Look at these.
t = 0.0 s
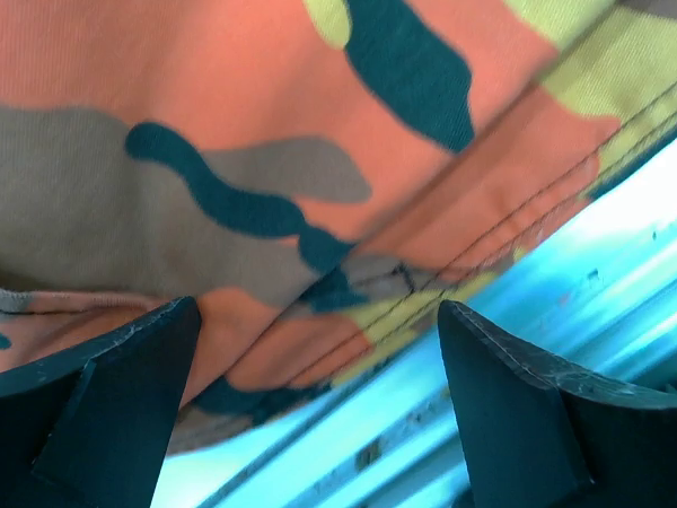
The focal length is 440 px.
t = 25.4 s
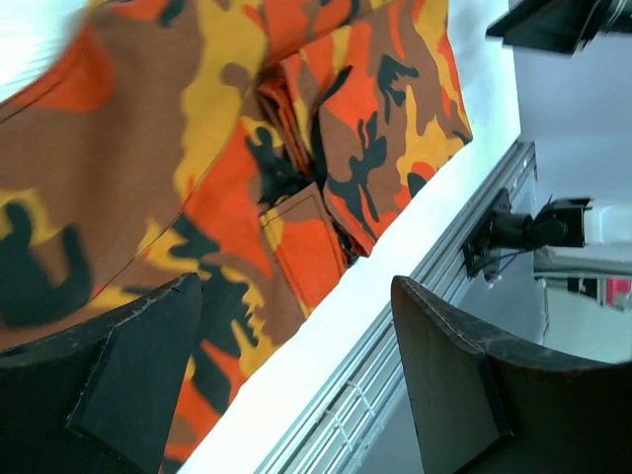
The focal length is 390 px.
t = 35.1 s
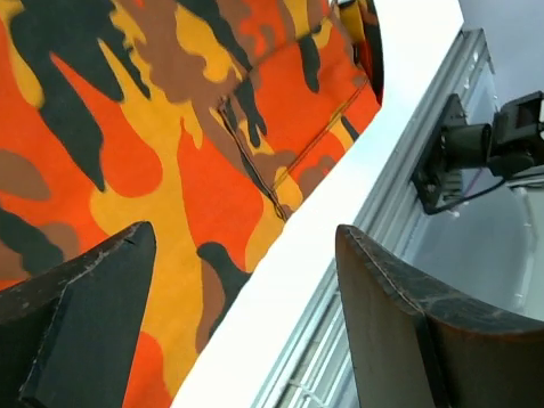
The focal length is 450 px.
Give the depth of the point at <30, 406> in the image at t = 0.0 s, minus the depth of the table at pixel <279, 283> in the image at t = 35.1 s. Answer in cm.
-31.6cm
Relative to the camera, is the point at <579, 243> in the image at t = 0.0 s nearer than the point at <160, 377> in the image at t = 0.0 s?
No
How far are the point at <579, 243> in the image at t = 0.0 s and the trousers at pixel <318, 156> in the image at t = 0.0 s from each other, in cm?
8.8cm
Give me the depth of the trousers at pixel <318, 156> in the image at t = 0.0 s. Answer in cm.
13.2cm
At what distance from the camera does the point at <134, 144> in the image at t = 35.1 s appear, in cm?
23.6cm
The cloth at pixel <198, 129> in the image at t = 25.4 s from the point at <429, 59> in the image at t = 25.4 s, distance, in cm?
32.3cm
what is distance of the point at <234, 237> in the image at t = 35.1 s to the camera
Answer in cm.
28.3cm
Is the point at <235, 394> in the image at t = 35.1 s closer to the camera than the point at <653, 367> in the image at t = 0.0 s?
No
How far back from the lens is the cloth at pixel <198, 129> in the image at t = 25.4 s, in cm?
24.1cm
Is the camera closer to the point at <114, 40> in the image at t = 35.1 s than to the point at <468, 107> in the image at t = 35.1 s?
Yes
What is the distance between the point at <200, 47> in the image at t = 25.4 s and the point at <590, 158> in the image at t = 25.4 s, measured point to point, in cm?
85.6cm
